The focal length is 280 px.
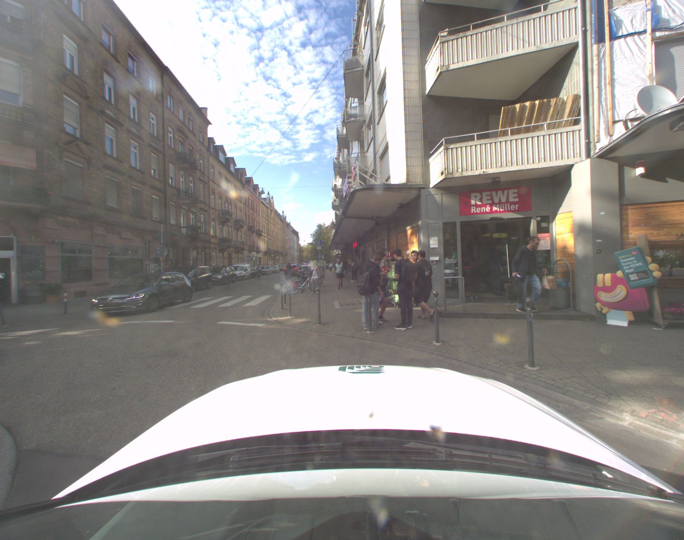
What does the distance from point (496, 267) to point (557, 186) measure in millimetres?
2921

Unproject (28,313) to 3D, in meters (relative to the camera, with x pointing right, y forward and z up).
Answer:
(-11.72, 11.24, -1.60)

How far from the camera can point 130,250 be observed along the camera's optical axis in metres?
24.8

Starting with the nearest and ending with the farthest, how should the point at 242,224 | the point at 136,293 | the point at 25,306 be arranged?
1. the point at 136,293
2. the point at 25,306
3. the point at 242,224

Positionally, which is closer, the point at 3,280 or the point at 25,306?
the point at 25,306

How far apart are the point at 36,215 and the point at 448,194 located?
709 inches

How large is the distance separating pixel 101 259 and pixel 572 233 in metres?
23.1

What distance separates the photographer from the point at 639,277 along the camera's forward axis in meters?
5.14

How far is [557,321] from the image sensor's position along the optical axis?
19.0 ft

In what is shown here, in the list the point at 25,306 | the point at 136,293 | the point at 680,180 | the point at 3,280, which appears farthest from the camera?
the point at 3,280

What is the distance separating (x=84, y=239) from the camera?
54.4ft

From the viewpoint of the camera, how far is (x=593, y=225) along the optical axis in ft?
18.8

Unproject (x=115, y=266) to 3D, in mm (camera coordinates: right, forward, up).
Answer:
(-17425, 22613, 320)

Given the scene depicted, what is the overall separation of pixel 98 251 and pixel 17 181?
189 inches

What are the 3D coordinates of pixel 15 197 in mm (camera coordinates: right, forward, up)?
(-14355, 13051, 3177)

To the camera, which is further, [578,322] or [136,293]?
[136,293]

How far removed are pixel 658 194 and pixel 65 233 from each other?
23225 mm

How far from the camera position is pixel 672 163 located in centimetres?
522

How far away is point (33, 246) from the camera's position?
1403cm

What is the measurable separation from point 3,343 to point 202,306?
5241mm

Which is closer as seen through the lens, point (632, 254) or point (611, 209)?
point (632, 254)

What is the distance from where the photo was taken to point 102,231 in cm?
1786

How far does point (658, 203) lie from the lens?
5349mm
